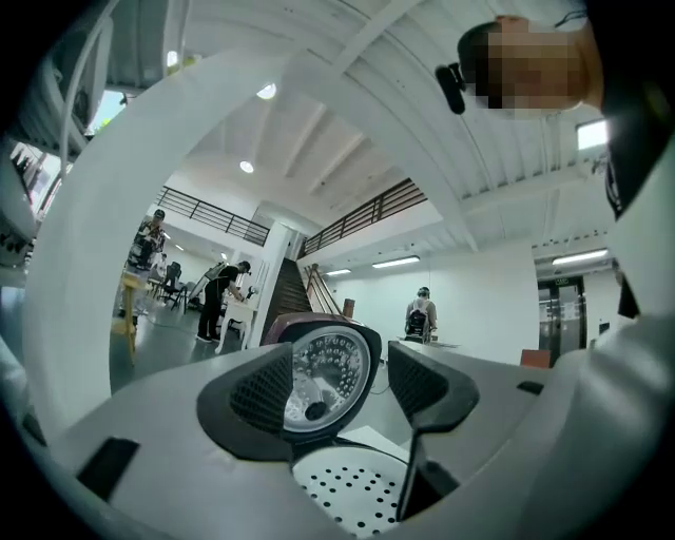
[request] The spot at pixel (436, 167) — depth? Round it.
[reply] 1.4 m.
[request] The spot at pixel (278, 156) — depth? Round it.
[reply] 5.5 m.
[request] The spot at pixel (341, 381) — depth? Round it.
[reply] 0.3 m.
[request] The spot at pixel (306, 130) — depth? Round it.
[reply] 4.3 m.
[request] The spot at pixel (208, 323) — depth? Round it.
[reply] 2.2 m.
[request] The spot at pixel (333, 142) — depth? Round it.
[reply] 4.8 m.
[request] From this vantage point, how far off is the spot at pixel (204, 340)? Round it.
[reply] 2.0 m.
